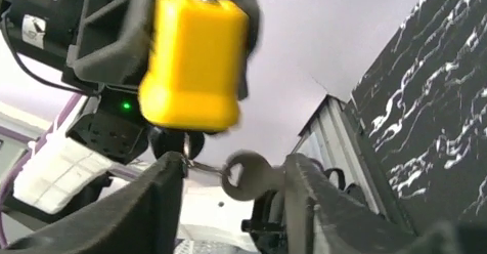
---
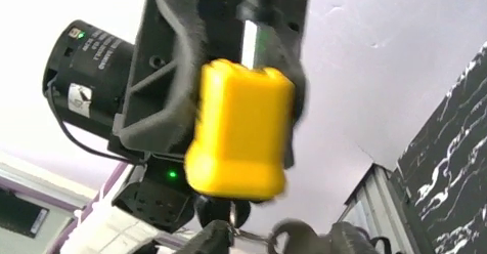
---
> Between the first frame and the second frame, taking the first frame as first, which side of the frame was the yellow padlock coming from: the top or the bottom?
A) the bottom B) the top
B)
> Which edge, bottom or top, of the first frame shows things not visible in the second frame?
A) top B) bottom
B)
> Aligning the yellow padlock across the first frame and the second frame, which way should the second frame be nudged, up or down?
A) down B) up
B)
